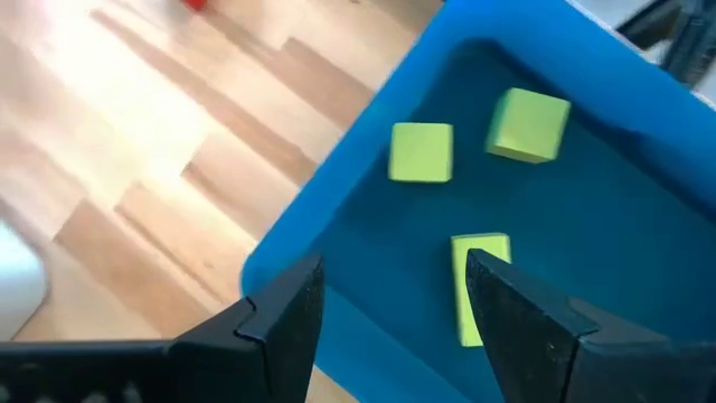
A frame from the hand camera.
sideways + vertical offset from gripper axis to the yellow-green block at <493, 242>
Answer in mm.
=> Right: 60 mm, down: 34 mm.
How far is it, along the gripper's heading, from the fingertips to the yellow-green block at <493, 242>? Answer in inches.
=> 3.2 in.
